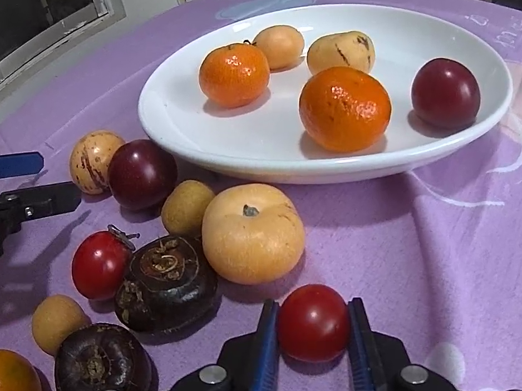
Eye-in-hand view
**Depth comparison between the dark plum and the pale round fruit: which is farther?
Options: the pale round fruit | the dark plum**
the dark plum

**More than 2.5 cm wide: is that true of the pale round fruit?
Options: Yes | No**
Yes

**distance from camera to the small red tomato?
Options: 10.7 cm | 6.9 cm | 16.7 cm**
10.7 cm

